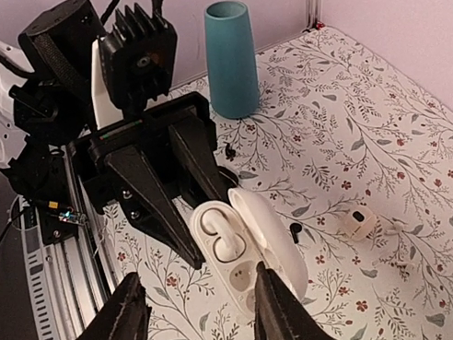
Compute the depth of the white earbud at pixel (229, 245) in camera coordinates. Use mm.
It's about 135mm away.
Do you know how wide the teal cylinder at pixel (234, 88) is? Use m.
Probably around 0.084m.
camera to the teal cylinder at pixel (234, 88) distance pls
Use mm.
Close to 557mm.
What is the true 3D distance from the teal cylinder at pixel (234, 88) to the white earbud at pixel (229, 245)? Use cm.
It comes to 44.1cm.
